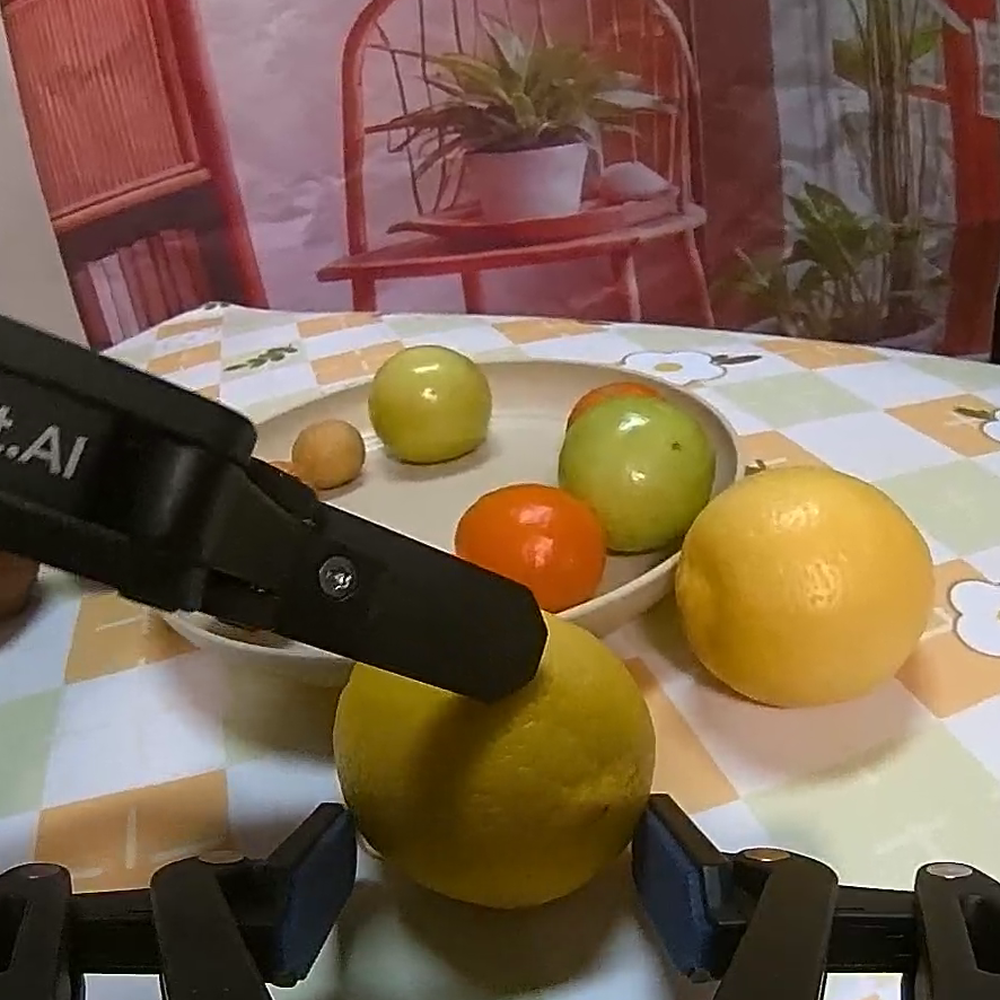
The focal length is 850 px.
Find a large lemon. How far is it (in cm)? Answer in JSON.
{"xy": [505, 801], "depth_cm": 12.0}
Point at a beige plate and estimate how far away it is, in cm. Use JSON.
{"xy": [422, 501], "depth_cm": 30.2}
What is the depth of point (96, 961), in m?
0.083
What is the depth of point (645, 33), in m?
0.781
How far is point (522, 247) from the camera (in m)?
0.907
